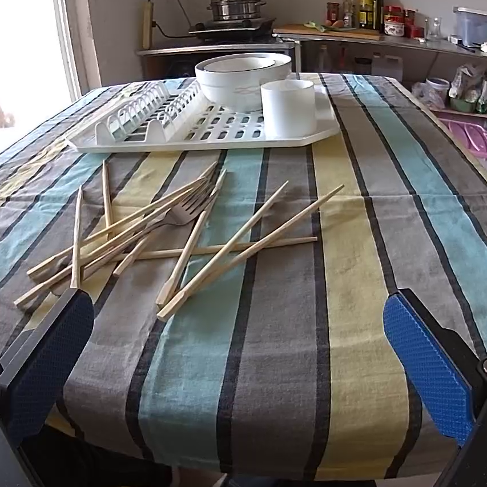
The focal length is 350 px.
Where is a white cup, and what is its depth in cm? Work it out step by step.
Position in the image: (288, 107)
Edges: (262, 111), (316, 105)
Size in the image = √((316 − 262)² + (111 − 105)²) = 54 px
True size ≈ 6.6 cm
Distance = focal length × true size ÷ size in the image = 350 × 6.6 ÷ 54 = 42.8 cm
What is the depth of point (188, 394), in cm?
16.7
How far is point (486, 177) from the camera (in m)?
0.335
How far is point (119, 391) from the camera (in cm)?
16.9
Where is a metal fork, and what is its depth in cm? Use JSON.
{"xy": [176, 217], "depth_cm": 30.9}
